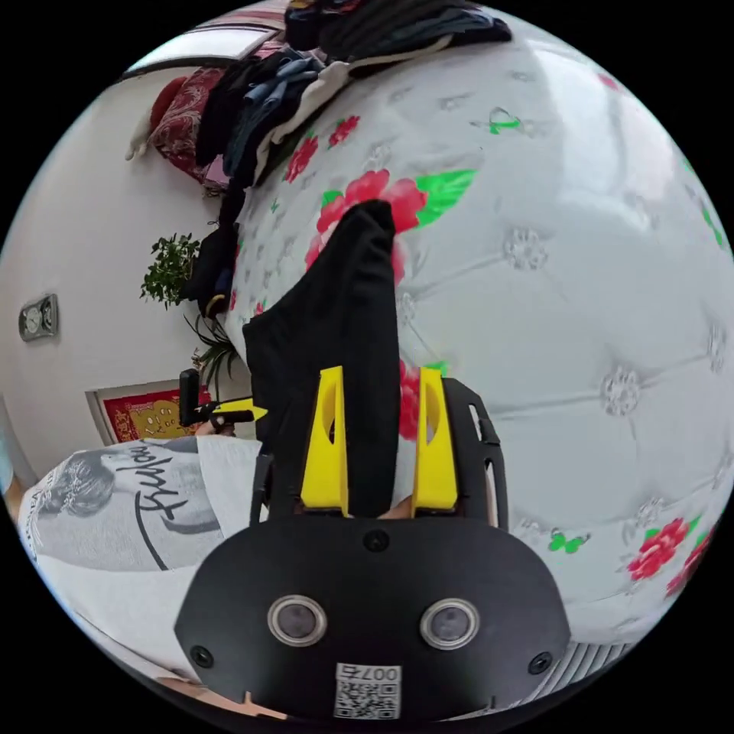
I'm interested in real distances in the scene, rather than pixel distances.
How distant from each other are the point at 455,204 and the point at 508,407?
0.21 meters

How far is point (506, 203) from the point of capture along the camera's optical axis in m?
0.14

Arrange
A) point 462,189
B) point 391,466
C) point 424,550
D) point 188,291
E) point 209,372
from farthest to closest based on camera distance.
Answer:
point 209,372, point 188,291, point 391,466, point 462,189, point 424,550

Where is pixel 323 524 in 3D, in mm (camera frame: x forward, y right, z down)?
(47, -11, 39)

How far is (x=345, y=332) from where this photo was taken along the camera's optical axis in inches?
11.17

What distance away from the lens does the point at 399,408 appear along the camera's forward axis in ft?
0.82

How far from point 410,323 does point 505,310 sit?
0.332 feet

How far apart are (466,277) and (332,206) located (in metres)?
0.28

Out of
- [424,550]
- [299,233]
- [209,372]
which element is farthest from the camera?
[209,372]

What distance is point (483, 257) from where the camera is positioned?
16.7cm

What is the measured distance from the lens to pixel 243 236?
2.410 ft

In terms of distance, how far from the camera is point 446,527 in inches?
1.76

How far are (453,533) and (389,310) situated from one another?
0.22m

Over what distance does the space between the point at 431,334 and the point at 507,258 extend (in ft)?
0.35

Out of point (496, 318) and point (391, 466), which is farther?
point (391, 466)

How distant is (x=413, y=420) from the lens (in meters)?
0.24

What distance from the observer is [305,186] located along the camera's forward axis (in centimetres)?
37.9

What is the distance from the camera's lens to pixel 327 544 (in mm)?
43

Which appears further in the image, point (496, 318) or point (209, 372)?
point (209, 372)

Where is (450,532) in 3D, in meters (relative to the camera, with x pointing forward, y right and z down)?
(0.044, 0.022, 0.040)

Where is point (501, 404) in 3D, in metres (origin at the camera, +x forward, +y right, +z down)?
(0.173, 0.124, 0.029)

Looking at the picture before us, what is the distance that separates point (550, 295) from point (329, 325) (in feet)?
0.87

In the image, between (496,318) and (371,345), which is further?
(371,345)
